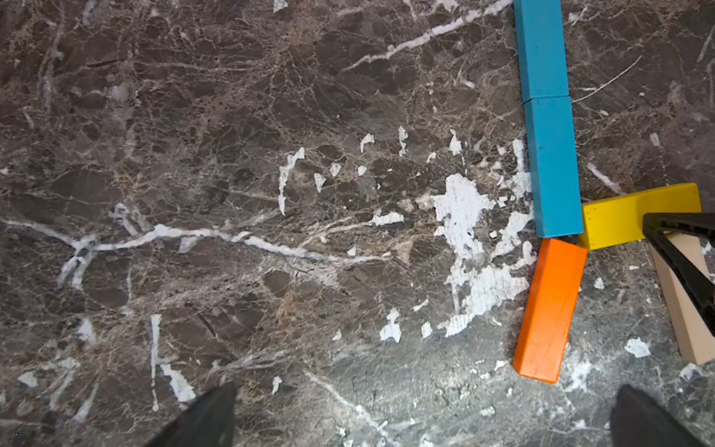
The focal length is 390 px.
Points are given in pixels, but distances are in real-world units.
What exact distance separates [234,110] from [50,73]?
108 millimetres

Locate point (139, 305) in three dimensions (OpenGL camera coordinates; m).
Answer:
(-0.131, -0.046, -0.277)

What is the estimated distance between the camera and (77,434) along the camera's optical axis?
282 mm

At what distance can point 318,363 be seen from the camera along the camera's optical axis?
0.906 feet

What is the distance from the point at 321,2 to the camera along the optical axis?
0.863 feet

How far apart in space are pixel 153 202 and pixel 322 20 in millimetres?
154

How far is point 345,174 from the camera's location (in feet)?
0.882

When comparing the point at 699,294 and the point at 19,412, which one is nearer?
the point at 699,294

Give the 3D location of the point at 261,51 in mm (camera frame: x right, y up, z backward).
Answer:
(-61, 107, -266)

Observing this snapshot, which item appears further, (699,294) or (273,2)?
(273,2)

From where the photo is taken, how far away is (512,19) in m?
0.259

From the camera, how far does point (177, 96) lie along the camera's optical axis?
26.9cm

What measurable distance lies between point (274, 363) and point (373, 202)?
0.381ft

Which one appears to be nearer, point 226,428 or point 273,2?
point 226,428

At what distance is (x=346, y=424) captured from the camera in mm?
278

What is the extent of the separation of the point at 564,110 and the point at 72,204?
0.320 metres

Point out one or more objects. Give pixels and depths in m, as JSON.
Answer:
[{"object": "dark marble table", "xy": [181, 143], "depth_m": 0.271}, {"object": "tan block", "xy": [699, 345], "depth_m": 0.255}, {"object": "flat giraffe", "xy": [550, 143], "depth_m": 0.249}, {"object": "orange block", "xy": [550, 310], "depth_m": 0.257}, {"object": "yellow block", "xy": [623, 216], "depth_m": 0.250}]

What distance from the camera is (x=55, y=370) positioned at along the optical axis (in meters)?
0.280
